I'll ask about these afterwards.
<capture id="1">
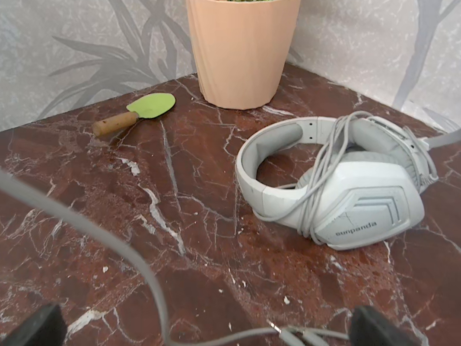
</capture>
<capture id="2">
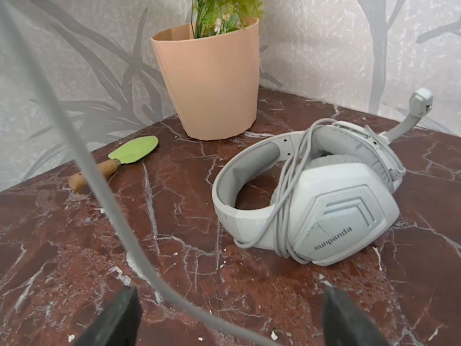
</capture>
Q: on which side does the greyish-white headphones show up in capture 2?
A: right
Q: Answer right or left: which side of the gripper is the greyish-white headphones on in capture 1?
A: right
